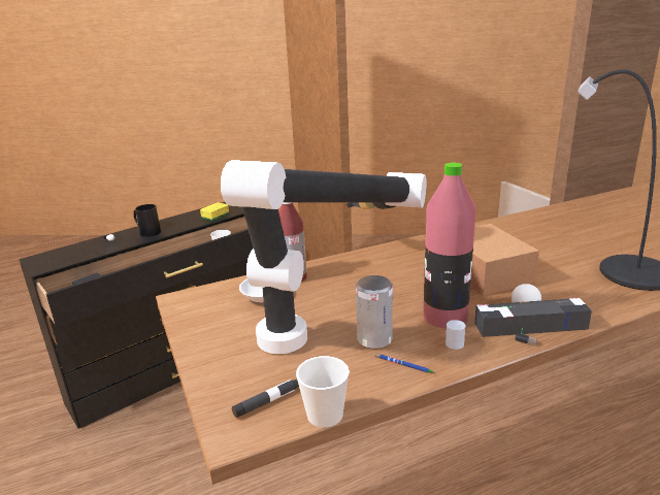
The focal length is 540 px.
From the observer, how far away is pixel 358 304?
958 millimetres

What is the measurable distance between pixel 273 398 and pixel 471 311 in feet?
1.485

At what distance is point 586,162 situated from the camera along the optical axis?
200.8 cm

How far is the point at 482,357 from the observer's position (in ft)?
3.098

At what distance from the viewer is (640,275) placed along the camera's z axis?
1151mm

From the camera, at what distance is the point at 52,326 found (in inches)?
70.04

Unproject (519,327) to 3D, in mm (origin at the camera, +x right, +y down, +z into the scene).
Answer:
(351, 148, 995)

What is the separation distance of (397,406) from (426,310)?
25.1 centimetres

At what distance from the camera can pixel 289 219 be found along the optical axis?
116.7 cm

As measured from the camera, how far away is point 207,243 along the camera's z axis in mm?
1960

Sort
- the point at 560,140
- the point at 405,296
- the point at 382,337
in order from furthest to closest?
1. the point at 560,140
2. the point at 405,296
3. the point at 382,337

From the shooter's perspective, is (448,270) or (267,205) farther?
(448,270)

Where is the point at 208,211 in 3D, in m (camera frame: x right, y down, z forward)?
(-0.482, -0.141, 2.131)

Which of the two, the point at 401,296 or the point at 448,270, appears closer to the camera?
the point at 448,270

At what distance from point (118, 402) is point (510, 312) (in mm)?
1655

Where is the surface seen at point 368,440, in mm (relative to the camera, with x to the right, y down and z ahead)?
(137, 684, 1897)

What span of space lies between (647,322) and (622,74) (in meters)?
1.232

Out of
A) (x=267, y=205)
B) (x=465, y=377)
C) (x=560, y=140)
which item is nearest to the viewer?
(x=267, y=205)

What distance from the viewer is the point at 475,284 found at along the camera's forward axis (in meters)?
1.155

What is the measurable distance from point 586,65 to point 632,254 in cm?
85.7

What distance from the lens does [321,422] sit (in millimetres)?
798

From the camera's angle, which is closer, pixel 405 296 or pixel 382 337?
pixel 382 337

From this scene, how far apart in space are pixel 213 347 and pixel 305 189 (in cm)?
35.5
